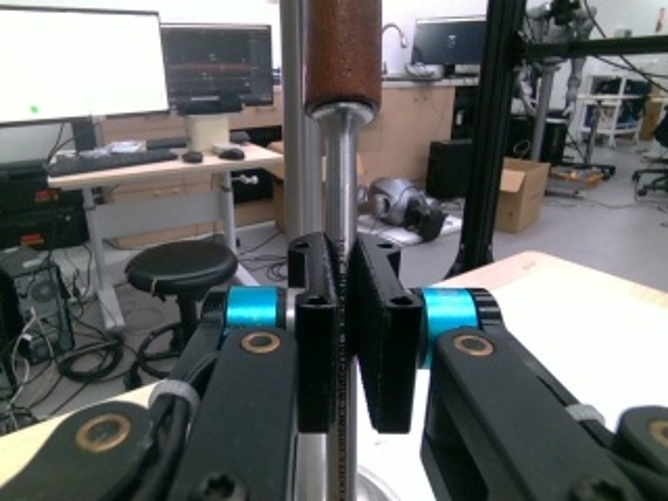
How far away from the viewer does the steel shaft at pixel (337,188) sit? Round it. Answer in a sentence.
The z-distance from the camera to the steel shaft at pixel (337,188) is 11 cm.

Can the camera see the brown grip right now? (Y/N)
Y

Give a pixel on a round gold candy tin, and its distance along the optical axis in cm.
I can't tell, because I don't see any round gold candy tin.

